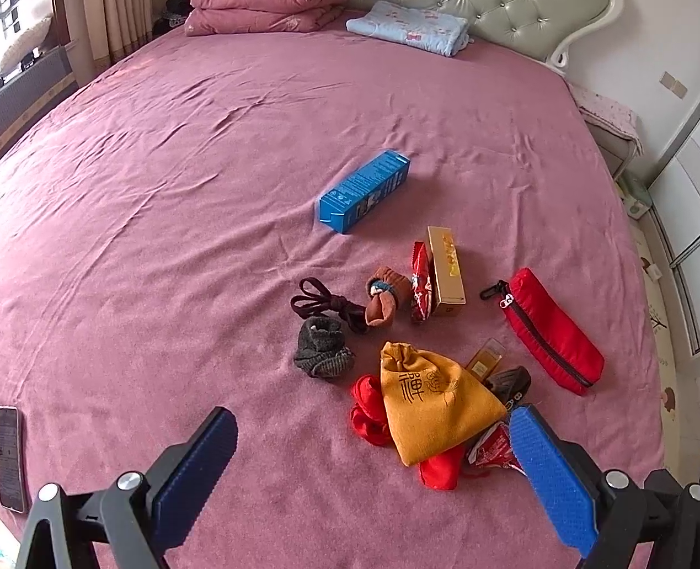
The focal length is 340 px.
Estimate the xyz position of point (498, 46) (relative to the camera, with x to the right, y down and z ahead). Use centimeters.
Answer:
(69.1, -119.0, 124.3)

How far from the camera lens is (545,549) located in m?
0.260

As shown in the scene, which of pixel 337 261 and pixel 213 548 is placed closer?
pixel 213 548

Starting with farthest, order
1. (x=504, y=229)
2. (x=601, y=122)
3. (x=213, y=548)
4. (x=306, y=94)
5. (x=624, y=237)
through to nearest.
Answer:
(x=601, y=122)
(x=306, y=94)
(x=624, y=237)
(x=504, y=229)
(x=213, y=548)

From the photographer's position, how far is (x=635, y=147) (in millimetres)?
1162

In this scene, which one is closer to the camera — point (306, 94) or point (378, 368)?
point (378, 368)

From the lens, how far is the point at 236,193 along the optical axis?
528mm

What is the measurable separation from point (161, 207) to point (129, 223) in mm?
62

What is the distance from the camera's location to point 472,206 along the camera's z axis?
1.818ft

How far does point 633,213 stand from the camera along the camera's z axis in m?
1.514

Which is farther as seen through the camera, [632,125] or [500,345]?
[632,125]

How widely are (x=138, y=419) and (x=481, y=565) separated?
429mm

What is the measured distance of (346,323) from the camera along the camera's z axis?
41.7 cm

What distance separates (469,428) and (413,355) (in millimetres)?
102

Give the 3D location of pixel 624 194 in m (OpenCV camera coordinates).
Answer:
(1.614, -0.589, 1.485)

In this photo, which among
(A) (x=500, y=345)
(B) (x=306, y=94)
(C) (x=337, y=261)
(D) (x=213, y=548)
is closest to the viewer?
(D) (x=213, y=548)

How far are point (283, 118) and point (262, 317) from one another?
47.6cm

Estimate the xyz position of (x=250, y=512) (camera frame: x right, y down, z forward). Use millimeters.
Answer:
(-109, 234, 286)

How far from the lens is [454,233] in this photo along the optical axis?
51.5cm

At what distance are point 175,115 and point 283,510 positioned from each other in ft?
2.761

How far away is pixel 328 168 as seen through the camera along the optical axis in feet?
1.888

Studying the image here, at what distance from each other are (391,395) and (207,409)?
0.678 ft

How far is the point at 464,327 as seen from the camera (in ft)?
1.399
